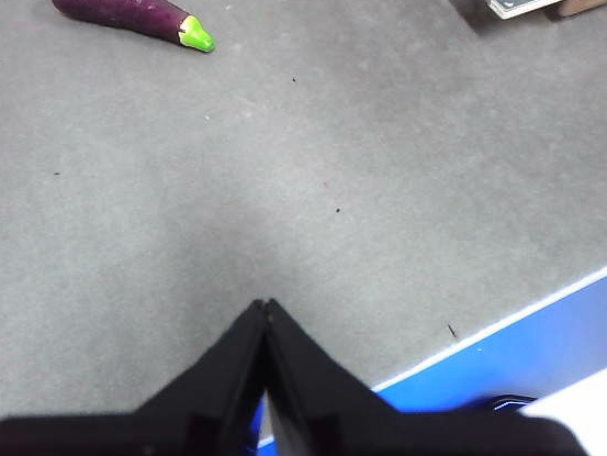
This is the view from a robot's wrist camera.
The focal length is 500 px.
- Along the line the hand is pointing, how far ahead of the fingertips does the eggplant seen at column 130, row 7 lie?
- 37.9 cm
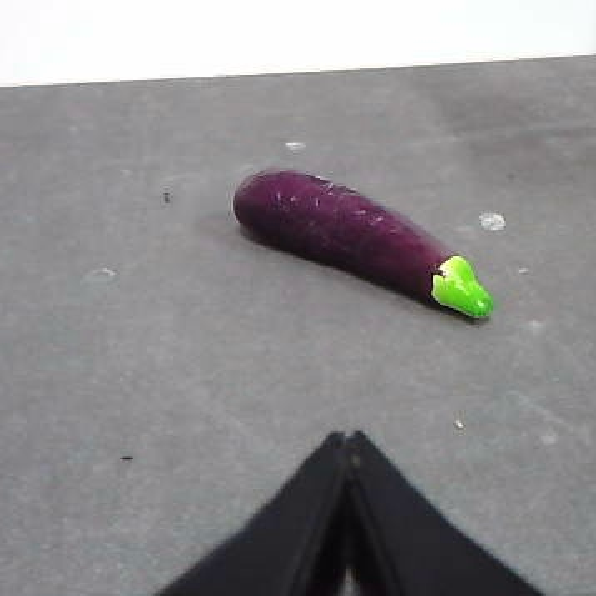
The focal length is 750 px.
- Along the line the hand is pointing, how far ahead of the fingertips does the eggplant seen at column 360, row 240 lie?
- 26.9 cm
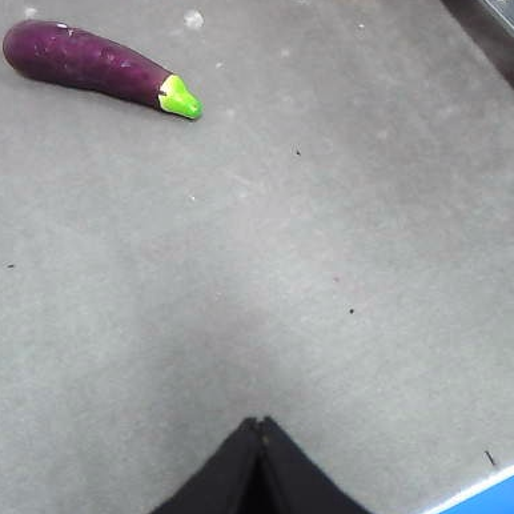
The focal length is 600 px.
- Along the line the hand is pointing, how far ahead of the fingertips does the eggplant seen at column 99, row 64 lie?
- 37.9 cm
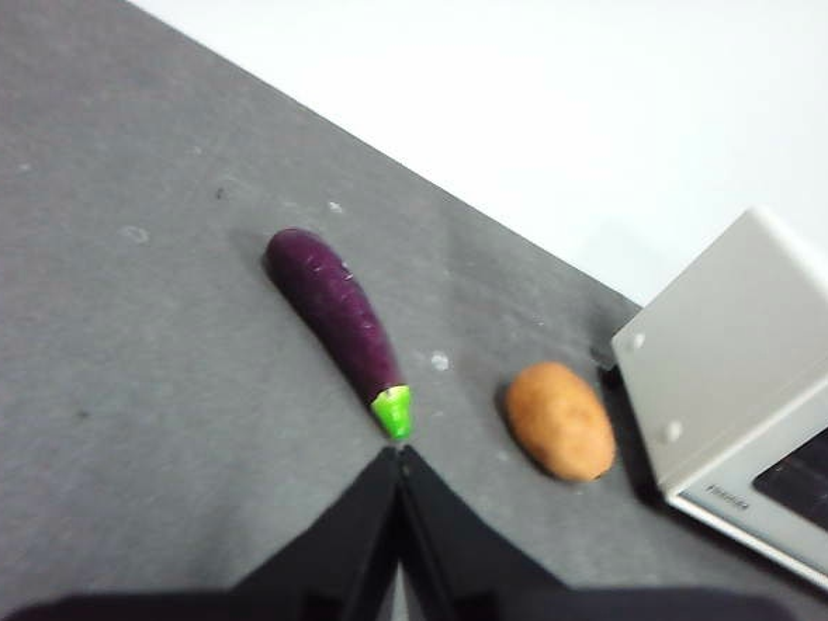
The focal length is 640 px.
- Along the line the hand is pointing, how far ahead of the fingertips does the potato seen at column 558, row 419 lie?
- 28.3 cm
